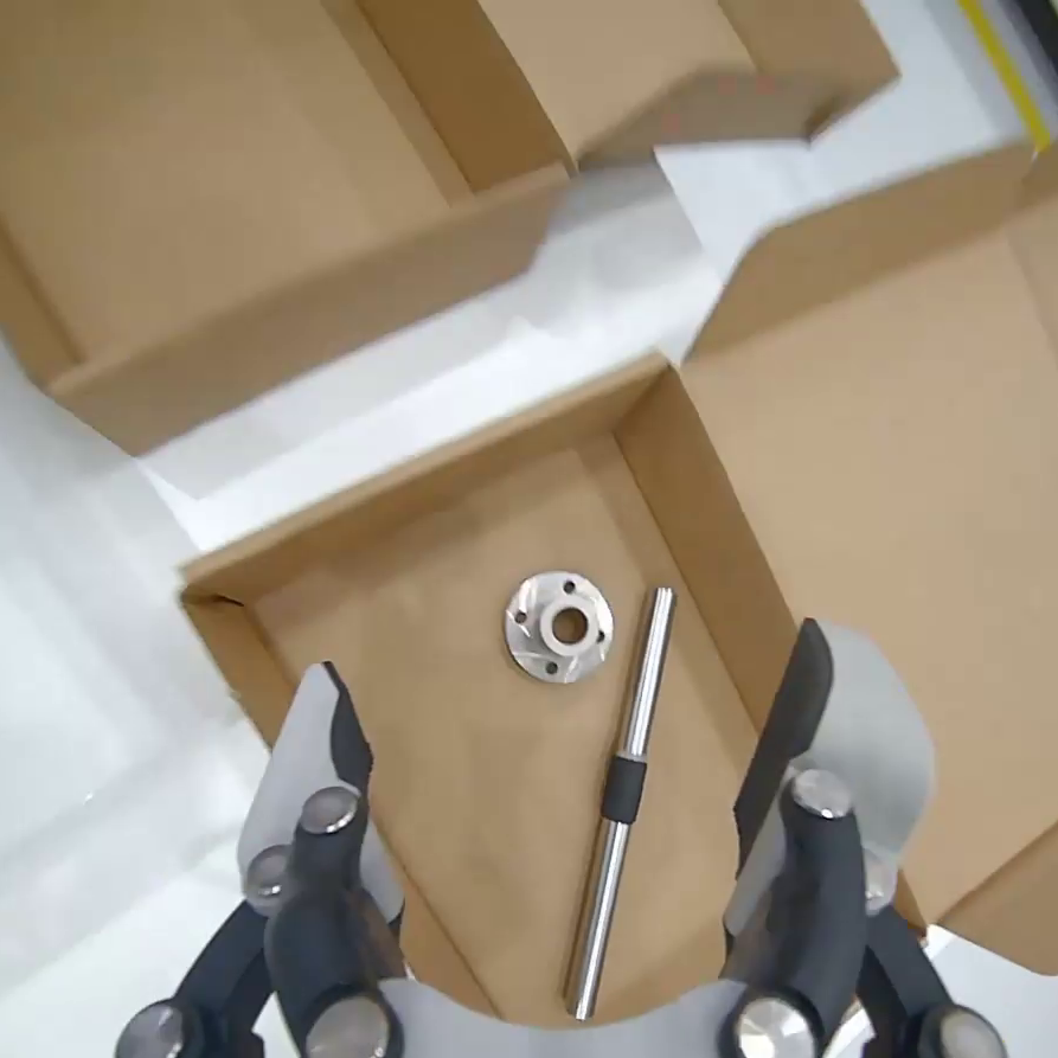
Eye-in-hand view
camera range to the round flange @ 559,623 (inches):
11.5
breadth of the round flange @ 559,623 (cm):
5.4
